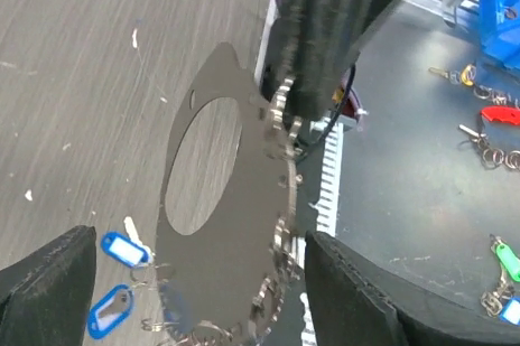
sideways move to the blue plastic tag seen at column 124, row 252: 0.075m to the left.
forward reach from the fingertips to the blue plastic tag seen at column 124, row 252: 0.161m.
